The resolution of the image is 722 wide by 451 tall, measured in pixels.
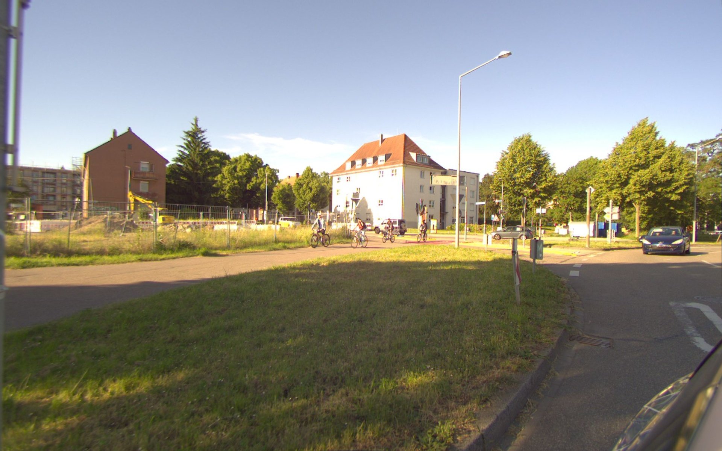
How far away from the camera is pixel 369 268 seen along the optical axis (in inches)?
433

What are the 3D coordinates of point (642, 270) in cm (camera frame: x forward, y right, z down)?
(1181, 904, 149)

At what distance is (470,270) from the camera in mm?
10222

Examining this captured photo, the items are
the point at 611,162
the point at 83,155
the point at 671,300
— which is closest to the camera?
the point at 671,300

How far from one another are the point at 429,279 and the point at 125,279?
725cm

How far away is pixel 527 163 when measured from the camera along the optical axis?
1700 inches

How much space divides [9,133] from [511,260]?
501 inches

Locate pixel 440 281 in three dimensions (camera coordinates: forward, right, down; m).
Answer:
(8.45, 1.90, 1.31)

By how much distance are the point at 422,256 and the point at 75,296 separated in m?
10.7

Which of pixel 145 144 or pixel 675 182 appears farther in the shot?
pixel 145 144

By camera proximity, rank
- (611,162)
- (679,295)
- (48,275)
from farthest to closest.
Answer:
(611,162) > (48,275) > (679,295)

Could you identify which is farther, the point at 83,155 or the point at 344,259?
the point at 83,155

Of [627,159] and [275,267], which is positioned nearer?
[275,267]

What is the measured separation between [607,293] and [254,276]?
316 inches

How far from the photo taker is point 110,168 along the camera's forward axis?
51208mm

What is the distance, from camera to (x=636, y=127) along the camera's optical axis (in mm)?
38440

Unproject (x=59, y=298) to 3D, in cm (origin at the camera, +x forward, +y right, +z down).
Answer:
(690, -547, 137)

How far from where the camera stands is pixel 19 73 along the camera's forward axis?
1.66 meters

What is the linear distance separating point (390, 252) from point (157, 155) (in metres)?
50.2

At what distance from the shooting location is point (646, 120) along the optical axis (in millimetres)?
38395

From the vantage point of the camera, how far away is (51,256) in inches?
466

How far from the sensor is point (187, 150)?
67571 mm

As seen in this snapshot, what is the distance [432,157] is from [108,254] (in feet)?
221
